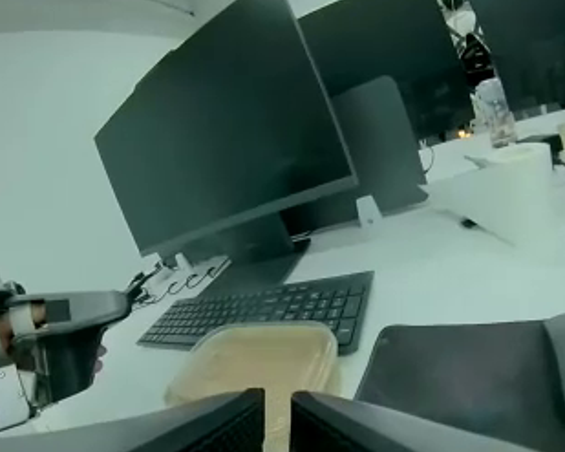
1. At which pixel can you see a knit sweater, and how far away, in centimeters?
no knit sweater visible
2. Where in the image do you see any container, and how far from the camera (in centimeters)?
[249, 363], 27.3 cm
3. How much distance separates the camera from the point at [134, 110]?
about 49.3 cm
